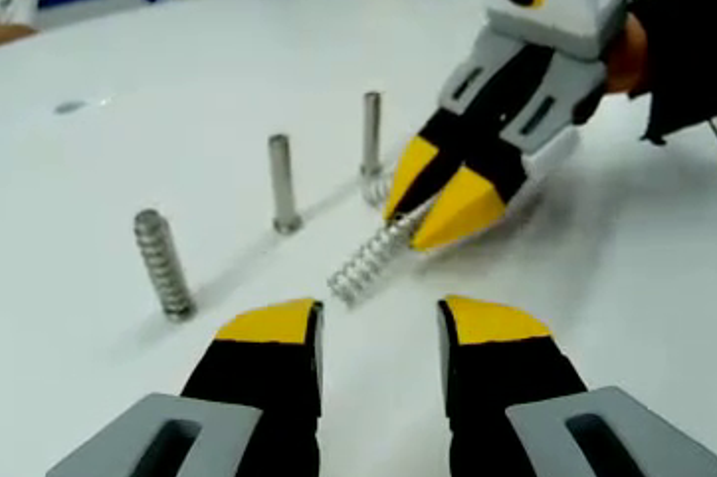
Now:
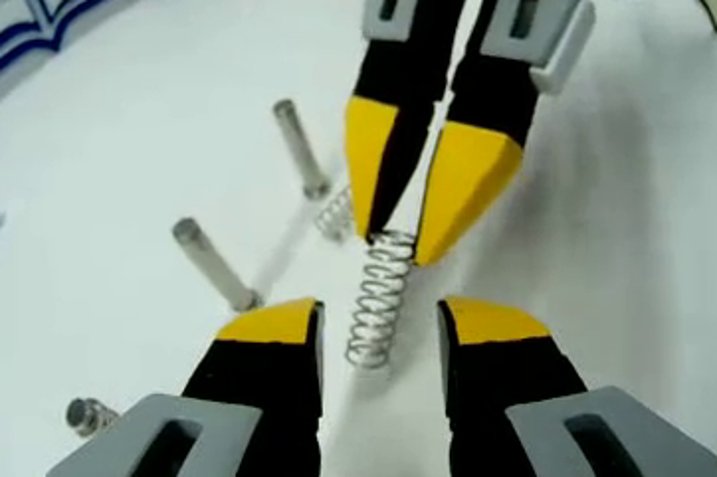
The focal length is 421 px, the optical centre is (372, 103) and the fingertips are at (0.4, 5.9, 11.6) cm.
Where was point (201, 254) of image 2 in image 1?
[280, 163]
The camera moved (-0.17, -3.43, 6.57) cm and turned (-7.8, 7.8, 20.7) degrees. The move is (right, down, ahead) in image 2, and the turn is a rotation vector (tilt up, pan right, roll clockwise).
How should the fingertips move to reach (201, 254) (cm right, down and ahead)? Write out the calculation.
Same point in image 1: (280, 163)
Lens distortion: too large to triangulate
Estimated depth ≈ 14.4 cm
Right of the camera ≈ -6.5 cm
Down from the camera ≈ 5.8 cm
Offset = (right, down, depth) − fingertips = (-6.5, 5.8, 14.4) − (0.4, 5.9, 11.6) = (-6.9, -0.1, 2.8) cm
Would closing now pinch that exact spot? no
